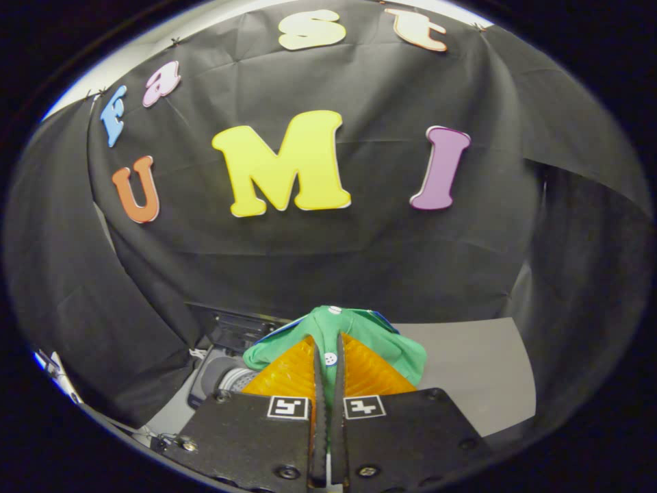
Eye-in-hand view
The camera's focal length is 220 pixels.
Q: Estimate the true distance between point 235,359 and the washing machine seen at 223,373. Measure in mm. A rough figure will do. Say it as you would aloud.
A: Eighty-three millimetres
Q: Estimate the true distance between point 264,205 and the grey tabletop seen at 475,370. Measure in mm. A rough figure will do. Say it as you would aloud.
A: Six hundred sixty-five millimetres
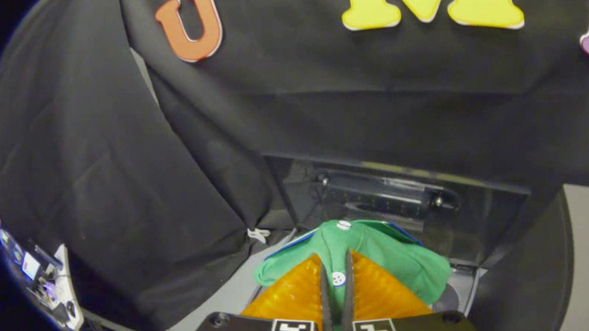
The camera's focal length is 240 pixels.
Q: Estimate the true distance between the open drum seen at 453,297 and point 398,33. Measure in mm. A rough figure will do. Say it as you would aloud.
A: Five hundred sixty-five millimetres
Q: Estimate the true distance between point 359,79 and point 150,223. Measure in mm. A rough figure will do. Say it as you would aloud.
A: One thousand seventy-seven millimetres
